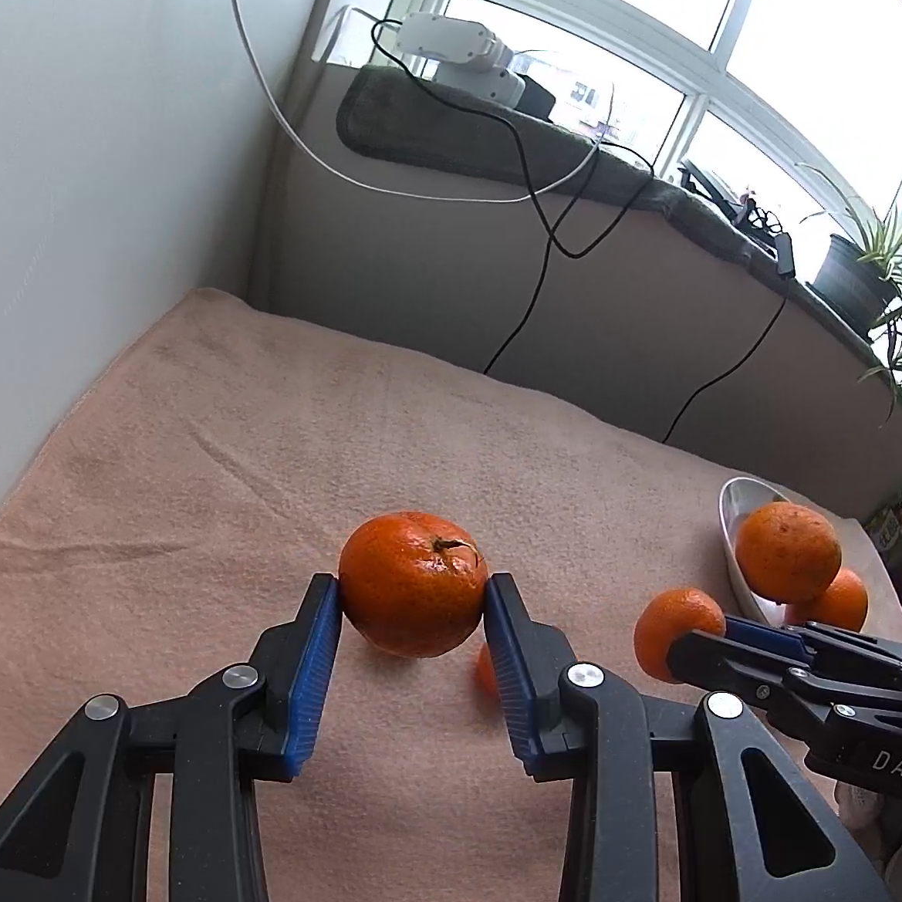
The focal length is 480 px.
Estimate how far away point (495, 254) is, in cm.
40.2
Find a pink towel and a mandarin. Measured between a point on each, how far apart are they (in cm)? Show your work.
Pink towel: pixel (205, 444), depth ≈ 21.6 cm
Mandarin: pixel (412, 582), depth ≈ 10.7 cm
Gap across the image ≈ 10.8 cm
Depth gap = 21.6 - 10.7 = 10.9 cm
Total distance = √(gap across the image² + depth gap²) = √(10.8² + 10.9²) = 15.3 cm
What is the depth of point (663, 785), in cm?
15.3
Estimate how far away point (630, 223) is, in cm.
36.9
